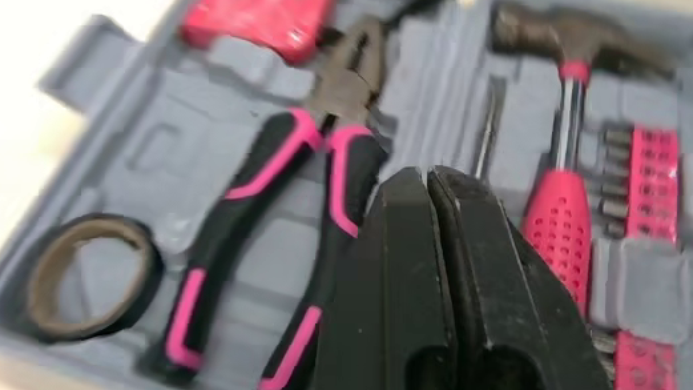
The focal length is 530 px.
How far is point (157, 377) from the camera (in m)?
0.150
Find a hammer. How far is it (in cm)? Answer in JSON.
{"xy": [581, 39], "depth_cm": 21.6}
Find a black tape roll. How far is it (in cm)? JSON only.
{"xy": [64, 238], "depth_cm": 17.4}
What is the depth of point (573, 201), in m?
0.178
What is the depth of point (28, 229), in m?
0.171
